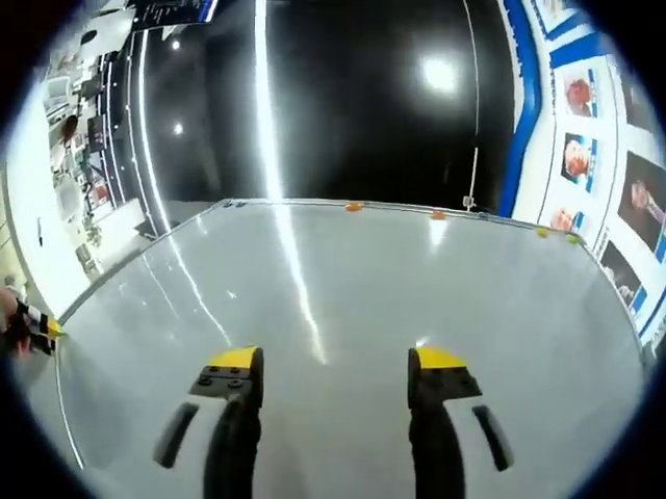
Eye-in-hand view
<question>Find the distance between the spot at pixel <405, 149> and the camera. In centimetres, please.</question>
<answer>155.2 centimetres</answer>
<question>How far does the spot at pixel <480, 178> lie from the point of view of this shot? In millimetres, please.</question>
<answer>1397 millimetres</answer>
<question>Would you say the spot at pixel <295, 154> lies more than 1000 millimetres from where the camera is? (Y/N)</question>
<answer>Y</answer>
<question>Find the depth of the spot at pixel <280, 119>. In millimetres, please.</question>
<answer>1729 millimetres</answer>
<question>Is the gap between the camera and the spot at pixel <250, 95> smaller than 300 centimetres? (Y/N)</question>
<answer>Y</answer>
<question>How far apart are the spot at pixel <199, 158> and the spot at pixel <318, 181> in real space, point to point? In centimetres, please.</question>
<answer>197.7 centimetres</answer>
